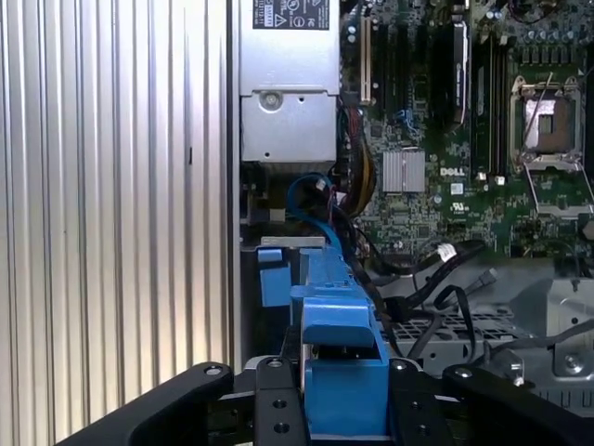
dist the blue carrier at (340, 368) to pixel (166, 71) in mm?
Around 404 mm
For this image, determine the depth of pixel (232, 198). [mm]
Around 238 mm
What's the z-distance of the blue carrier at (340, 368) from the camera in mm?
Around 102 mm
